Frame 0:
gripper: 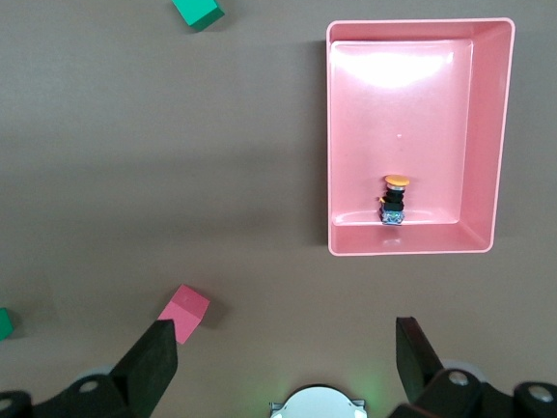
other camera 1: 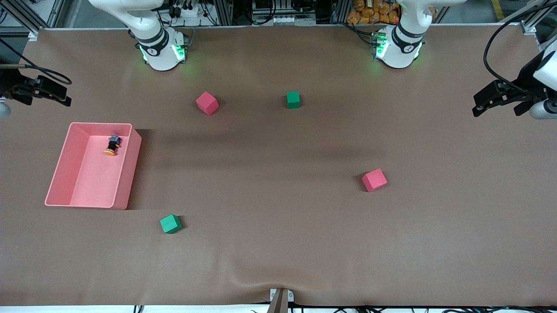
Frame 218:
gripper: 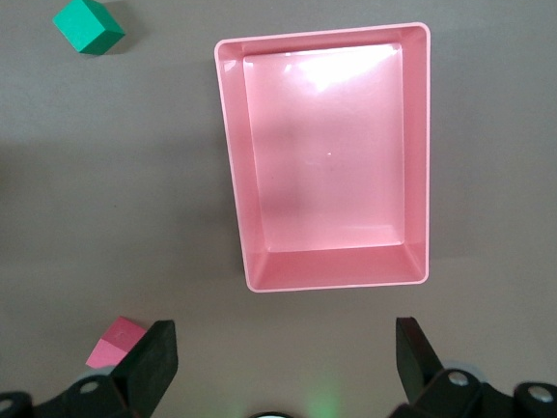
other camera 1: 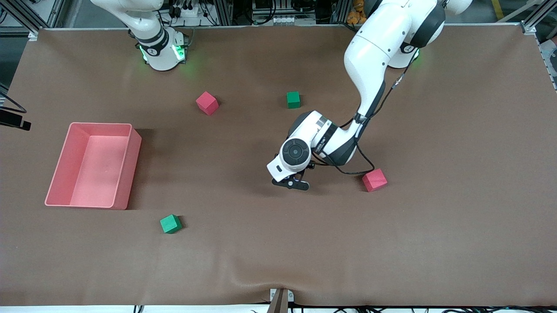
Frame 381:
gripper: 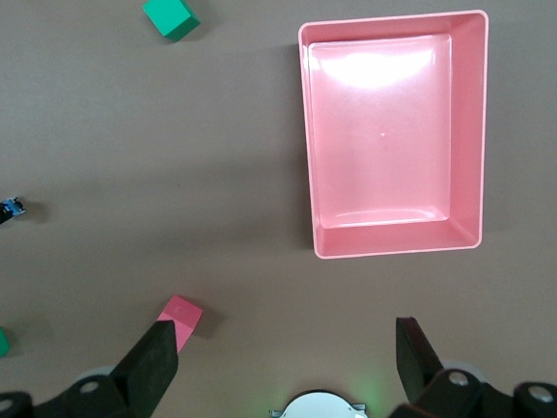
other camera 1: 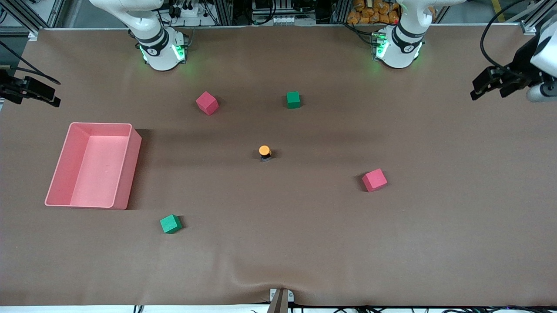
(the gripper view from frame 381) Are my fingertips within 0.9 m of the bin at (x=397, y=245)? yes
